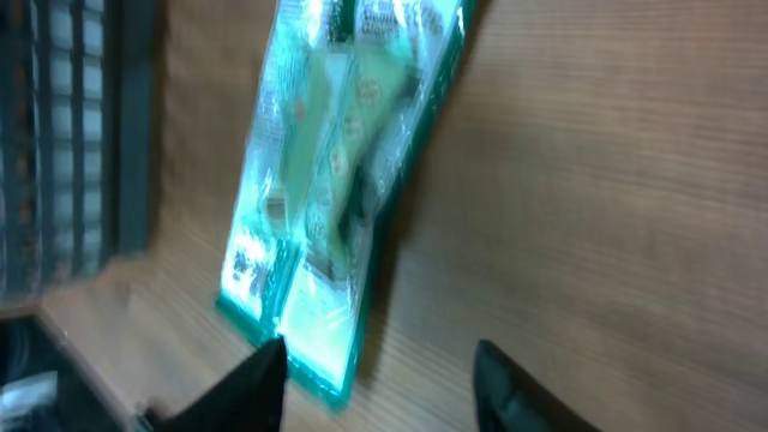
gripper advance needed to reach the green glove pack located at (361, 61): 5.4in
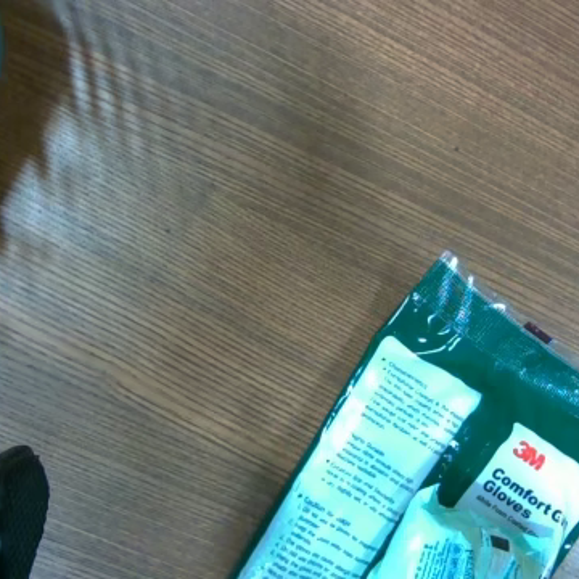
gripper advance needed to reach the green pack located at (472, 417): 4.5in
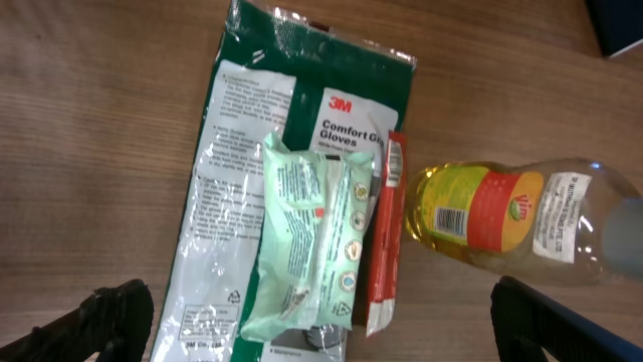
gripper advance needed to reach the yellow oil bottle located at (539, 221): 2.1in
